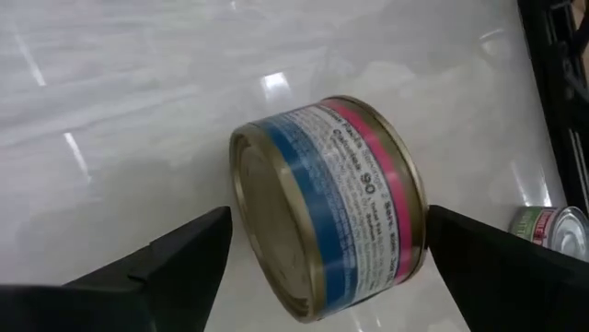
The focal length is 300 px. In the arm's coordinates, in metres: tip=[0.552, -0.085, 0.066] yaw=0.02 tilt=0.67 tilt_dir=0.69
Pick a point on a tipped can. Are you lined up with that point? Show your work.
Tipped can: at (329, 203)
Where the gripper would land, going straight down: (324, 221)
Error right in the picture: about -0.011 m
Error up in the picture: about 0.008 m
Picture right, in the arm's axes = (cos(yaw), sin(yaw)) = (cos(0.02), sin(0.02)) = (1.000, 0.020)
Picture up, in the arm's axes = (-sin(yaw), cos(yaw)) = (-0.020, 1.000)
Move = error right * picture right + error up * picture up = -0.011 * (1.000, 0.020) + 0.008 * (-0.020, 1.000) = (-0.011, 0.008) m
Goal = tip + move = (0.552, -0.085) + (-0.011, 0.008) = (0.541, -0.077) m
Length of the move = sqrt((-0.011)^2 + 0.008^2) = 0.014 m
Lined up (within 0.02 m)? 0.014 < 0.02, so yes
